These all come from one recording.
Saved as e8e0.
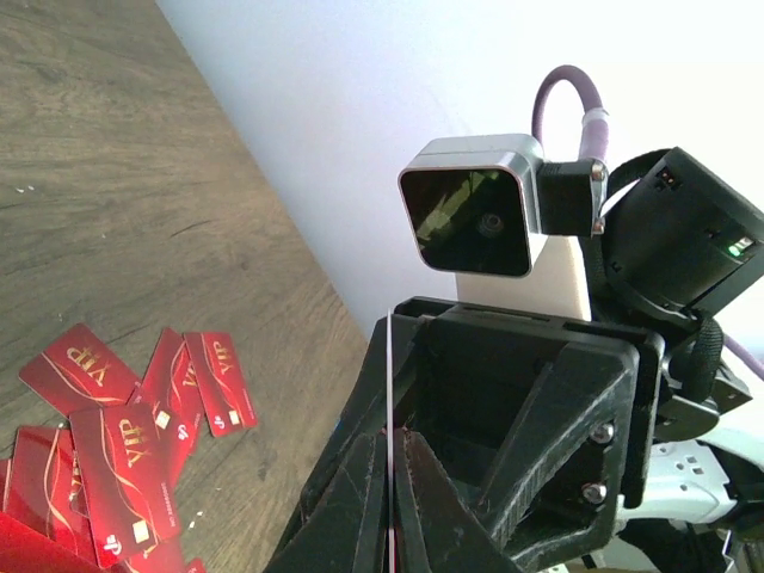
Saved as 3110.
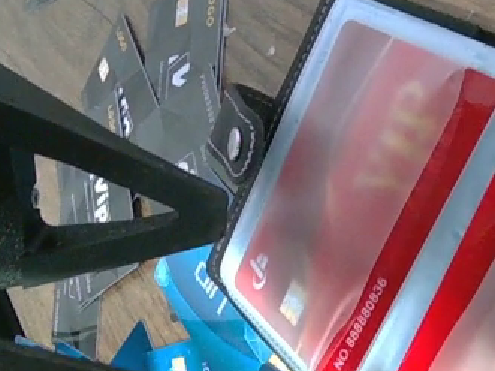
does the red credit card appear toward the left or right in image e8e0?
left
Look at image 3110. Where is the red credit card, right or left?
right
